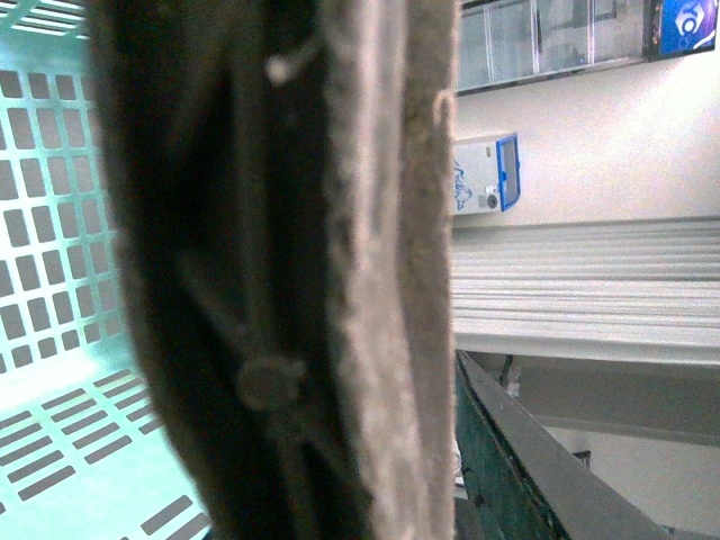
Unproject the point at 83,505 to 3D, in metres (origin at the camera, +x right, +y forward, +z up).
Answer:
(-0.148, 0.220, -0.128)

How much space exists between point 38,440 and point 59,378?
4.5 cm

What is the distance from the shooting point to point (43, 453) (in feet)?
0.803

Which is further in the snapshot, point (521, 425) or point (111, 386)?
point (111, 386)

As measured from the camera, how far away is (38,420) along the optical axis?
26.3cm

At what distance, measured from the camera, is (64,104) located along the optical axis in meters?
0.267

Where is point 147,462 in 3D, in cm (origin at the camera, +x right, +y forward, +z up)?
(-12.5, 24.1, -11.4)

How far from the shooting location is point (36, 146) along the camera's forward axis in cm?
25.9

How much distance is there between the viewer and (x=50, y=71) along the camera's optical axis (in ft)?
0.849

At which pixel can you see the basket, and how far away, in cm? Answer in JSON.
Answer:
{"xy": [68, 377], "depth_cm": 28.8}

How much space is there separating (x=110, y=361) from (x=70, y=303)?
0.050 metres

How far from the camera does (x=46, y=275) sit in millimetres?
272

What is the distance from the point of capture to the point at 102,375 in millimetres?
295

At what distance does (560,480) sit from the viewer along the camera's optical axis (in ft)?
0.205

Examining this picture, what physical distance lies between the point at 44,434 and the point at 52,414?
0.014 meters

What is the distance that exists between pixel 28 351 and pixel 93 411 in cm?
5.8
